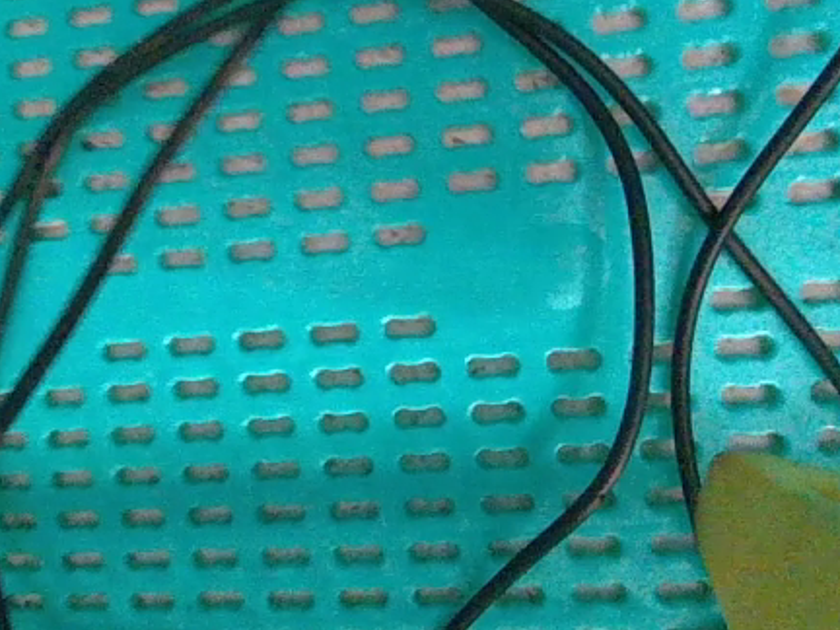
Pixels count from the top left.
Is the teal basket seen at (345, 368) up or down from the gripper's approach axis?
down

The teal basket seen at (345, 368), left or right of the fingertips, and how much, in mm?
5 millimetres to the right

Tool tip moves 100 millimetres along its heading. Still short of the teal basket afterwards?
no

